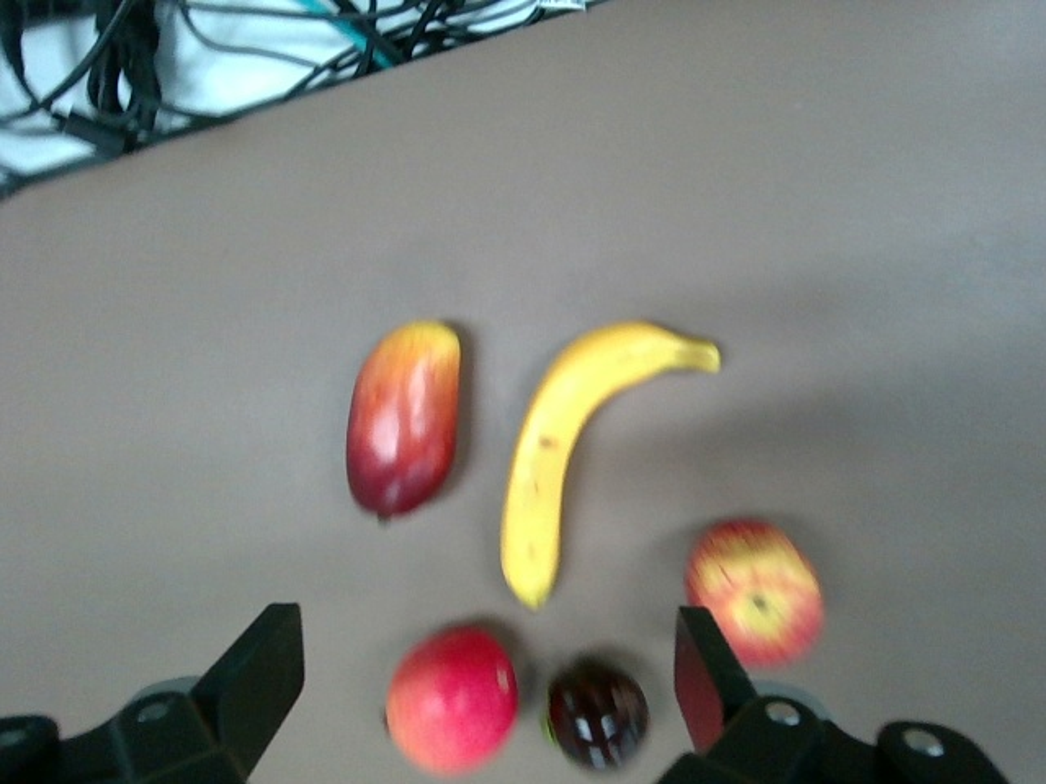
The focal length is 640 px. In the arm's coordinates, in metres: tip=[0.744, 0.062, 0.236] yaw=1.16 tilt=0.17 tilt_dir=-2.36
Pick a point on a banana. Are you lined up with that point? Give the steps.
Banana: pixel (564, 459)
Going straight down, the gripper lands at: (572, 486)
Error right in the image ≈ -0.002 m
Error up in the image ≈ 0.021 m
Image right, in the arm's axes = (cos(yaw), sin(yaw)) = (cos(1.16), sin(1.16)) = (0.399, 0.917)
Image up, in the arm's axes = (-sin(yaw), cos(yaw)) = (-0.917, 0.399)
Move = error right · image right + error up · image up = -0.002 · (0.399, 0.917) + 0.021 · (-0.917, 0.399) = (-0.020, 0.007) m
New position = tip + move = (0.744, 0.062) + (-0.020, 0.007) = (0.724, 0.069) m
Length of the move = √((-0.020)² + 0.007²) = 0.021 m
Lined up (within 0.02 m)? 0.021 ≥ 0.02, so no
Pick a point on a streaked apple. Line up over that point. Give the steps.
Streaked apple: pixel (755, 593)
Going straight down, the gripper lands at: (572, 486)
Error right in the image ≈ 0.099 m
Error up in the image ≈ -0.045 m
Image right, in the arm's axes = (cos(yaw), sin(yaw)) = (cos(1.16), sin(1.16)) = (0.399, 0.917)
Image up, in the arm's axes = (-sin(yaw), cos(yaw)) = (-0.917, 0.399)
Move = error right · image right + error up · image up = 0.099 · (0.399, 0.917) + (-0.045) · (-0.917, 0.399) = (0.081, 0.073) m
New position = tip + move = (0.744, 0.062) + (0.081, 0.073) = (0.825, 0.135) m
Length of the move = √(0.081² + 0.073²) = 0.109 m
Lined up before moving (within 0.02 m)? 0.109 ≥ 0.02, so no
